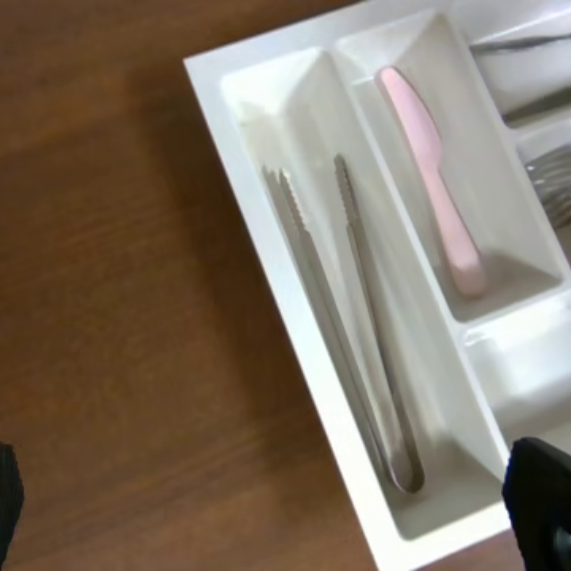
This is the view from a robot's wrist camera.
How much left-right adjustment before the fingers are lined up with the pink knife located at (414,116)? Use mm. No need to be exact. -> right by 107
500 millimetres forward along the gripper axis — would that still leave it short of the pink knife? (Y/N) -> N.
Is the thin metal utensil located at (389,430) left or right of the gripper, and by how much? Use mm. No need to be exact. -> right by 82
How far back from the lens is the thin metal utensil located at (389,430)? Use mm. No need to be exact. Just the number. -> 341
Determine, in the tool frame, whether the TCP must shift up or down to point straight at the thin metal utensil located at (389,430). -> down
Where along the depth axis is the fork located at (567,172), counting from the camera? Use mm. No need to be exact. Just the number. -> 367
